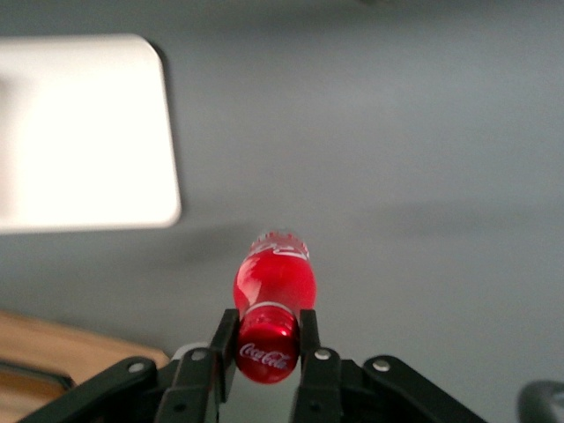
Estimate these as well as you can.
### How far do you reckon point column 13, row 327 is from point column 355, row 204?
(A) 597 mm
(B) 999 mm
(A)

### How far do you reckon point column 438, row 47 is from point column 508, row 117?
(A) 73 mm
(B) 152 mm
(B)

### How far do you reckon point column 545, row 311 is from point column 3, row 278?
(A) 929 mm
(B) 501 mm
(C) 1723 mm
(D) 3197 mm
(A)

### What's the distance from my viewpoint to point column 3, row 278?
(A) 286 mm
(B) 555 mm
(B)

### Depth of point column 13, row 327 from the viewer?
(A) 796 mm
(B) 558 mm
(B)

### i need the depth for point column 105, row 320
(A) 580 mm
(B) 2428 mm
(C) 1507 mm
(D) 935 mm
(A)

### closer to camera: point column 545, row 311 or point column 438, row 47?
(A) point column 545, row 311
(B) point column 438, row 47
(B)

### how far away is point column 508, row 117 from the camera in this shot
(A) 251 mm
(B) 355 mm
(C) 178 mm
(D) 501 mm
(D)

